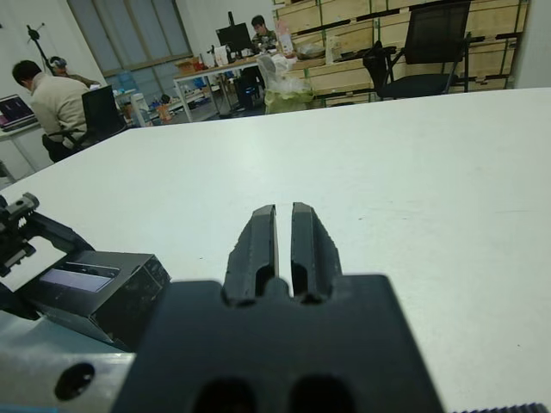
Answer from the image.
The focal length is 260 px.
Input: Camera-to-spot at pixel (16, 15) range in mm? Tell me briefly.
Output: Around 2604 mm.
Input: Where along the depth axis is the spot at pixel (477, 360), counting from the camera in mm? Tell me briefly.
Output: Around 131 mm.
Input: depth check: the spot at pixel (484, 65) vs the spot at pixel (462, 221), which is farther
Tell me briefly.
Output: The spot at pixel (484, 65), I'd say.
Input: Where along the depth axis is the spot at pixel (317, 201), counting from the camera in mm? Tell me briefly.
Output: About 281 mm from the camera.
